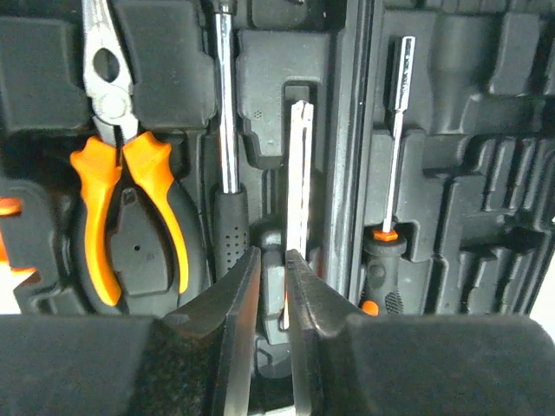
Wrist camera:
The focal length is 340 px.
Question: Of the spot at <306, 283> and the spot at <337, 80>, which is a longer way from the camera?
Answer: spot at <337, 80>

Question: Depth reading at the metal shaft seen at <301, 173>? [cm] Just the number.
Answer: 16.1

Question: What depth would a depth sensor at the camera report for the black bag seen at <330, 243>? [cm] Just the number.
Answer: not visible

Question: At what distance from the camera does the spot at <265, 326> appear? [cm] Just the number.
Answer: 19.0

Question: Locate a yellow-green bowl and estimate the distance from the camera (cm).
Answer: no yellow-green bowl in view

